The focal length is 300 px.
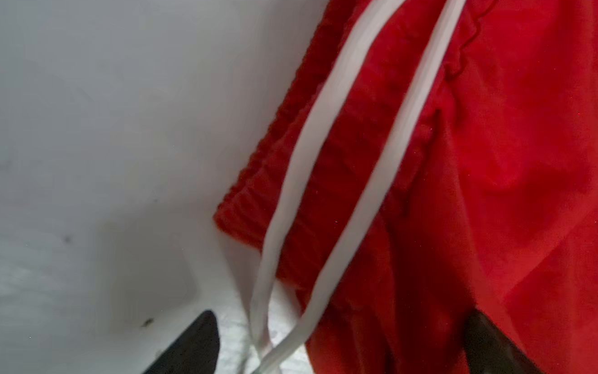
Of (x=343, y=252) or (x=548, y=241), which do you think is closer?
(x=343, y=252)

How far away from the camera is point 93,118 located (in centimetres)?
9.5

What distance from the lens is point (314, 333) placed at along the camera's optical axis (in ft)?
0.354

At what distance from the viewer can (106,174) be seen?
0.098m

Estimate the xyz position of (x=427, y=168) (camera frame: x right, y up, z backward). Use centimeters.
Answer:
(4.3, 0.6, -9.6)

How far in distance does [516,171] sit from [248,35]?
0.117 m

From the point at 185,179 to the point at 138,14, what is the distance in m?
0.049

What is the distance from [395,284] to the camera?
0.323 feet

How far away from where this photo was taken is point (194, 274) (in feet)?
0.367

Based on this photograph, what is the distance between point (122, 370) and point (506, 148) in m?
0.153

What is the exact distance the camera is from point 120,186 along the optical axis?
0.100 metres

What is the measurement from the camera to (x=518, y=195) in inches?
4.59

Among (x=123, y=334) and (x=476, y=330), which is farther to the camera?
(x=123, y=334)

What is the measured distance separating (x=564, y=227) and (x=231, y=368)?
0.139 meters

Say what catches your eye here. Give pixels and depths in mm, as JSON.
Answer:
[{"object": "white drawstring", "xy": [357, 73], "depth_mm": 87}]

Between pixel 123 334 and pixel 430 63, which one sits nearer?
pixel 430 63

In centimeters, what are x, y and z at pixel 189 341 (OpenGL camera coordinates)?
(-2.7, -3.6, -8.8)

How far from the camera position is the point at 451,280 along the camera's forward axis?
91 mm
